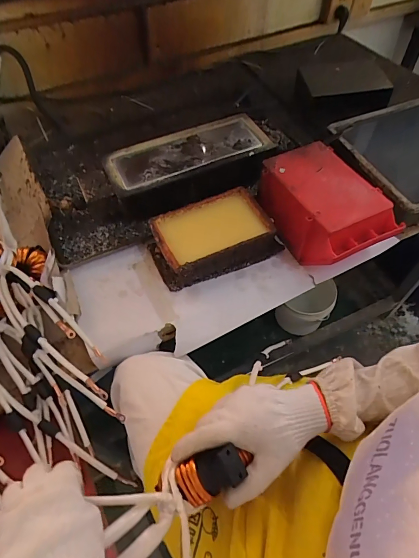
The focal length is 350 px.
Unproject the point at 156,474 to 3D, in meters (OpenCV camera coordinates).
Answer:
(-0.069, 0.254, 0.458)

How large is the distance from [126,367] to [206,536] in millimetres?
257

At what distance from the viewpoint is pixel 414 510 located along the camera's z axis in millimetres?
209

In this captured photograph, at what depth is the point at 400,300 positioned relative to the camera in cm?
135.0

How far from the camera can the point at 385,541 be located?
0.706 ft

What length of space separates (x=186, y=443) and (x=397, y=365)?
248 mm

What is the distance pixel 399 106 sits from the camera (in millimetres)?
868

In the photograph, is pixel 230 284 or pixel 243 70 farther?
pixel 243 70

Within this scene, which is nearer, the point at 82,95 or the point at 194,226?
the point at 194,226

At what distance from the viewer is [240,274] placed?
0.654 m

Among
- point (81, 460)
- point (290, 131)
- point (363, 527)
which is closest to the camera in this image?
point (363, 527)

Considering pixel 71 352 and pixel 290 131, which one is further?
pixel 290 131

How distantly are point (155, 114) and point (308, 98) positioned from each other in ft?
1.411

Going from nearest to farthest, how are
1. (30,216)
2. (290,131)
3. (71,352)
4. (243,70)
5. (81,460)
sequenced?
(81,460)
(71,352)
(30,216)
(290,131)
(243,70)

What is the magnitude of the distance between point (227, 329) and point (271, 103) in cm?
68.2

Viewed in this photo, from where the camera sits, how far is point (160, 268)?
0.654m

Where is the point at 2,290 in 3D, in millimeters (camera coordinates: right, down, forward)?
(-327, 18, 559)

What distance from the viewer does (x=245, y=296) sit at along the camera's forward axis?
62.1cm

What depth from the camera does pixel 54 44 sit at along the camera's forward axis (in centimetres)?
99.6

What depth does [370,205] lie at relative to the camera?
60.7 cm

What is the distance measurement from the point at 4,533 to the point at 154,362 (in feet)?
0.967

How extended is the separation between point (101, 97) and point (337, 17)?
885mm

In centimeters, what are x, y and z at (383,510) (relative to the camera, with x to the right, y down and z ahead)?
(11.3, 15.1, 23.0)
